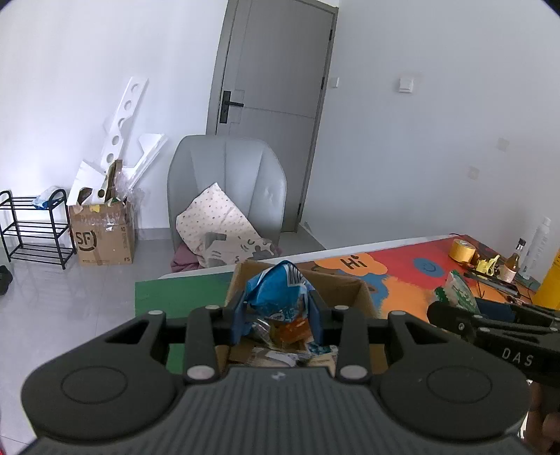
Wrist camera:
Prompt: Between pixel (232, 147) and pixel (312, 166), what's the distance? Use meters. Answer in a sentence.
Response: Pixel (312, 166) lies at a distance from pixel (232, 147) of about 1.20 meters.

Prompt: Taking depth into account, what's the distance between pixel (171, 247) and the green packet located at (458, 292)? Use meters. Answer in a sentence.
Response: The distance of pixel (171, 247) from the green packet located at (458, 292) is about 1.86 meters.

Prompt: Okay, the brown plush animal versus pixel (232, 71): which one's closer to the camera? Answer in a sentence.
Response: I can't tell, because I don't see any brown plush animal.

Prompt: Would the crumpled blue snack bag be more than 0.09 meters from the camera in this shot?
Response: yes

Prompt: Distance, the open cardboard box located at (353, 291) to pixel (140, 173)? Use meters. Answer in a sentence.
Response: The real-world distance between the open cardboard box located at (353, 291) and pixel (140, 173) is approximately 1.57 meters.

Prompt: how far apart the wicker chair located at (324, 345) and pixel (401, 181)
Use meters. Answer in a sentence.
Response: I don't see any wicker chair in this image.

